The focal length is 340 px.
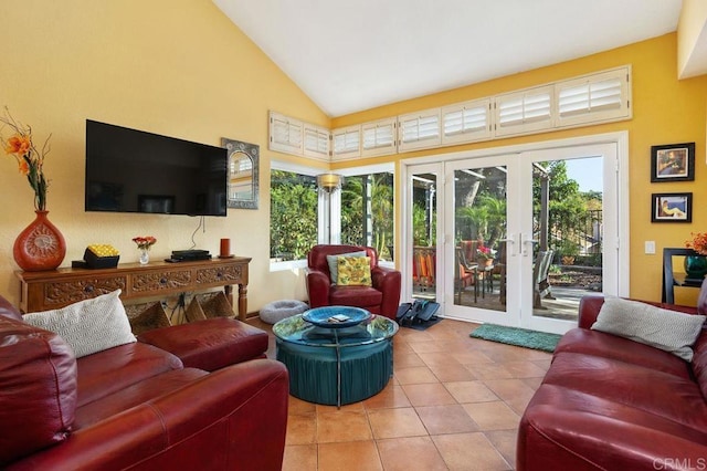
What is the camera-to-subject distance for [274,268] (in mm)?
4535

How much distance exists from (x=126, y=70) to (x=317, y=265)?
2.71 m

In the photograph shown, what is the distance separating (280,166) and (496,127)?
271cm

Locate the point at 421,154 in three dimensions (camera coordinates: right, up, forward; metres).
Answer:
(0.88, 1.06, 4.44)

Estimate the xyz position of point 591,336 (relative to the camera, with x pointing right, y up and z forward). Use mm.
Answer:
(1443, -613, 2068)

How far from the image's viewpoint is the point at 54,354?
850 millimetres

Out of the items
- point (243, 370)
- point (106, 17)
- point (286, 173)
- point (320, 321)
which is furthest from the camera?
point (286, 173)

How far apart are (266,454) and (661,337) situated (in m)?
2.18

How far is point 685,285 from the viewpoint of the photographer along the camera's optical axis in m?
2.58

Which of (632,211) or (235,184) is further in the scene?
(235,184)

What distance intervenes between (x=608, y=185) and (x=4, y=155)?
16.9 ft

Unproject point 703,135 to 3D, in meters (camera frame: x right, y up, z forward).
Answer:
(2.96, 0.85, 2.88)

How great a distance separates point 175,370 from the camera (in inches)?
65.9

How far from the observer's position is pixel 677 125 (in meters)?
3.00

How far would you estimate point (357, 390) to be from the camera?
2.22 metres

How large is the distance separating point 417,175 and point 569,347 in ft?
9.89

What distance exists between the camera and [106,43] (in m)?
3.01

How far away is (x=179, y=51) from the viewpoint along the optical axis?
11.4 ft

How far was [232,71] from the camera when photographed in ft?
12.9

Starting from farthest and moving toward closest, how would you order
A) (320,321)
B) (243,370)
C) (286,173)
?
(286,173), (320,321), (243,370)

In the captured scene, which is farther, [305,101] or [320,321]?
[305,101]

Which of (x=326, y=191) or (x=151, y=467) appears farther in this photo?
(x=326, y=191)

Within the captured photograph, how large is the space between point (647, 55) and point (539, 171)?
1300 mm
